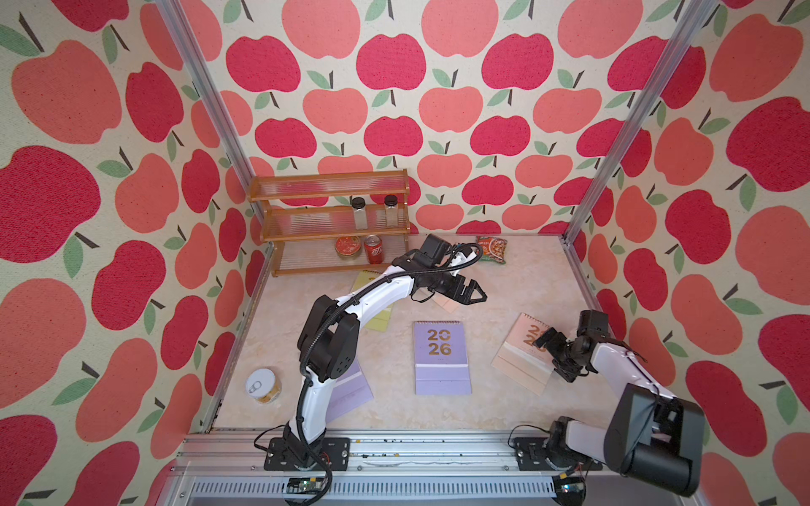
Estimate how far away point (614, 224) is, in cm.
100.3
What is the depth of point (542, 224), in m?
1.230
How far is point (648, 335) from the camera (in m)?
0.830
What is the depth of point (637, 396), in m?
0.440
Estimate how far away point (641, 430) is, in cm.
42.6
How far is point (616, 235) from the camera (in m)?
0.995
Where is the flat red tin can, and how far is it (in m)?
(347, 247), 1.128 m
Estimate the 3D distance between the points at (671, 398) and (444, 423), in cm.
50.4
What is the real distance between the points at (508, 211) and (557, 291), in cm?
34.0
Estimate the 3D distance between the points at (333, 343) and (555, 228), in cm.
106.0
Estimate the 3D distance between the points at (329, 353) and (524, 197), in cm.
92.8
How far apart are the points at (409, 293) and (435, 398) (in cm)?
35.2
